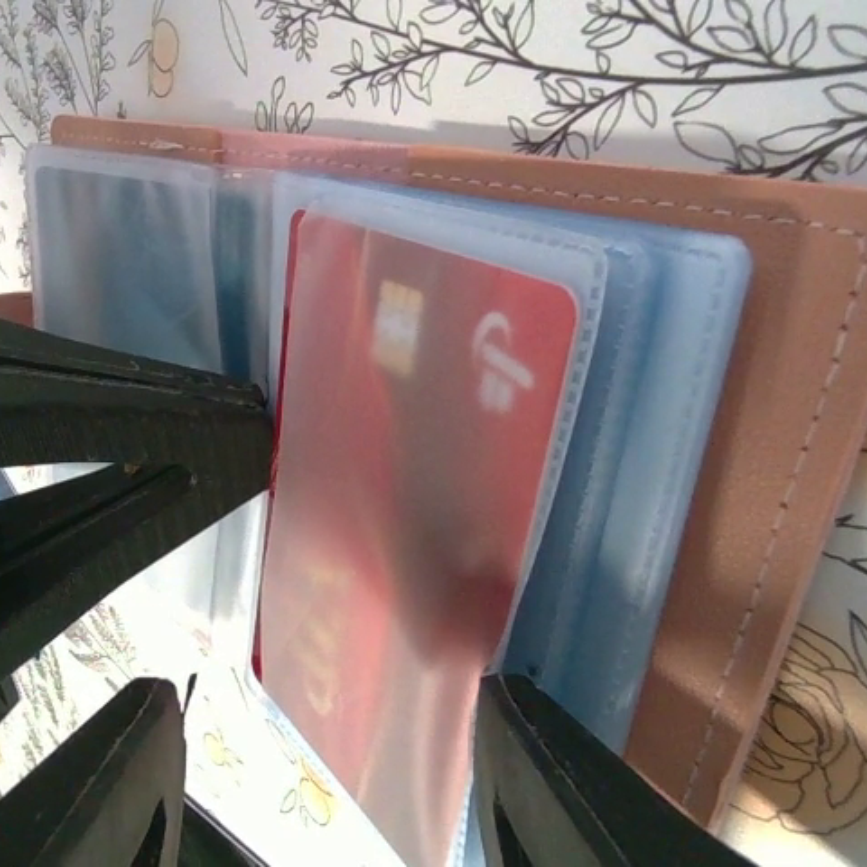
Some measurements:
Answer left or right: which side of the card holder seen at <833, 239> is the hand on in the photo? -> left
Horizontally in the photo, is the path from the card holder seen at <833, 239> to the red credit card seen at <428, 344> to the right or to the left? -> left
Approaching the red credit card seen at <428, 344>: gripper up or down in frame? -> up
